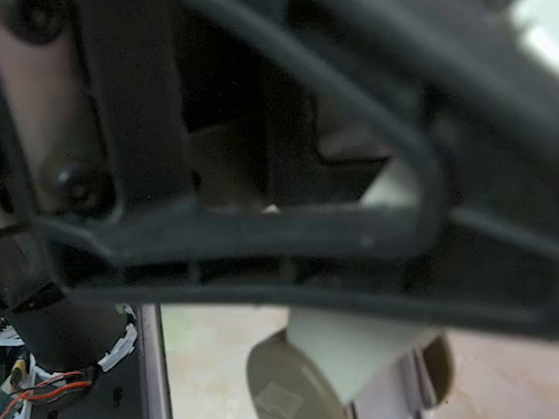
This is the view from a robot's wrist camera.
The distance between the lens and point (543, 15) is 1.5 in.
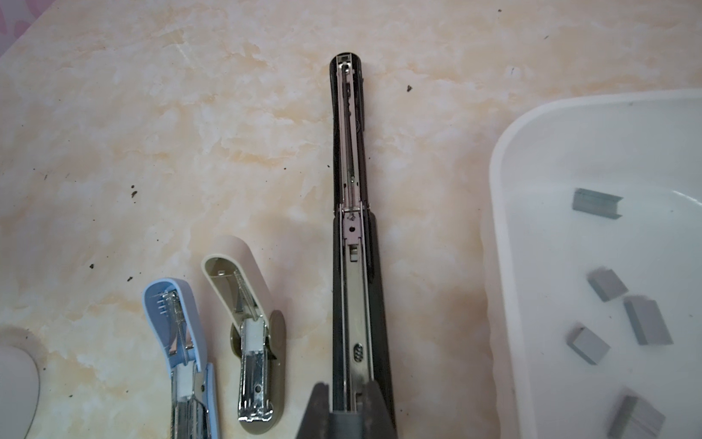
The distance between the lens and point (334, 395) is 6.6 in.
